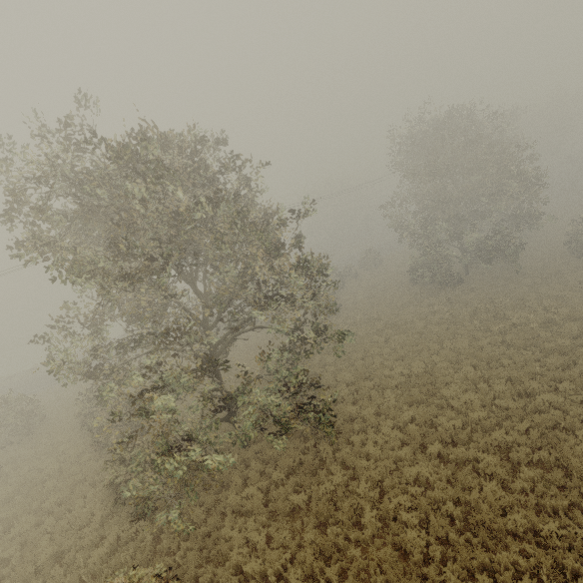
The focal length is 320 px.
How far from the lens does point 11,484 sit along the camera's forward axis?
1679cm

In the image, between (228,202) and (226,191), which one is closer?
(228,202)

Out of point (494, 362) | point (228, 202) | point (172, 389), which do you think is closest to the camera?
point (228, 202)

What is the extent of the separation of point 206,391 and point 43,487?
13.0 meters

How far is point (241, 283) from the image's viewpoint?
12.6 metres

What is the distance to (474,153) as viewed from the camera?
25173mm

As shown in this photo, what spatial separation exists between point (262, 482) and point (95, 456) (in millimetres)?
10541

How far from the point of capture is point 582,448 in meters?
10.6

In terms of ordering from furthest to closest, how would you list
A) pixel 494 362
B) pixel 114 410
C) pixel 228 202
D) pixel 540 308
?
pixel 540 308
pixel 494 362
pixel 114 410
pixel 228 202

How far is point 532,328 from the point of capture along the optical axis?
705 inches

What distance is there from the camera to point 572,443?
35.5 ft

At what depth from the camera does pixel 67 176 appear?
27.1ft

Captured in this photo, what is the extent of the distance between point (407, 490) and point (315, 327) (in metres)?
7.17

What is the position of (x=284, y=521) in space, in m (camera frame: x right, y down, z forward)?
(-0.27, 7.82, 11.01)

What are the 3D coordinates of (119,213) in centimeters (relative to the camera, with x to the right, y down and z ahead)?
(-487, -222, 884)

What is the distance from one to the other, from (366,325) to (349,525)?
14.7m

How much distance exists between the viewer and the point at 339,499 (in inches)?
438

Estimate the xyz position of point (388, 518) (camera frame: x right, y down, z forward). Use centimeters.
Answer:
(299, 701, 1009)

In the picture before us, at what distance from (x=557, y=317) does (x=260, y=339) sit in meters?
20.2

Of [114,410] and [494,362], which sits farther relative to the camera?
[494,362]

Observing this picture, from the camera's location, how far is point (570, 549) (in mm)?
8367

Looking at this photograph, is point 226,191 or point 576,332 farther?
point 576,332
